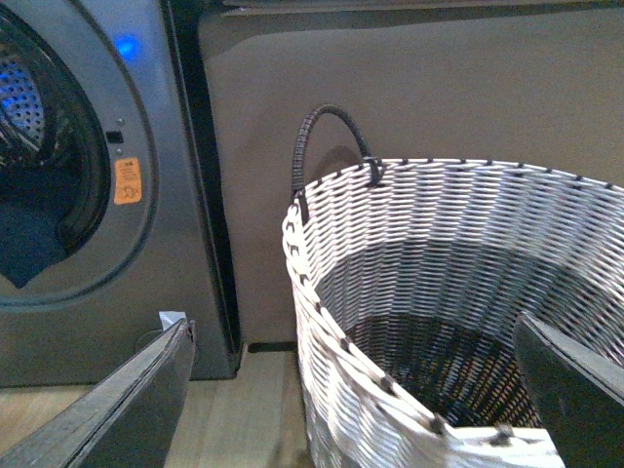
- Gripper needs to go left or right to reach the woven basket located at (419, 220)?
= right
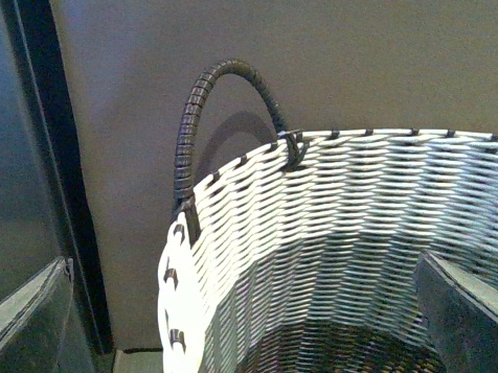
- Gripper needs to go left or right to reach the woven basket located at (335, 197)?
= right
